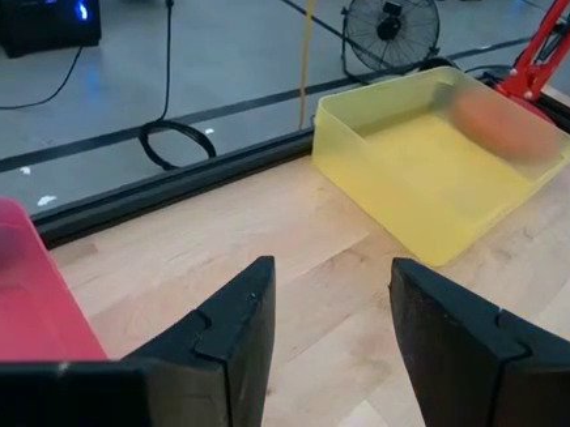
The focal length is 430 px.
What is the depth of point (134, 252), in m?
0.31
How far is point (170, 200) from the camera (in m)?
0.35
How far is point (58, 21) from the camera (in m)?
2.01
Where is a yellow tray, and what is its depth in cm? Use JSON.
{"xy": [422, 200], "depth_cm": 34.2}
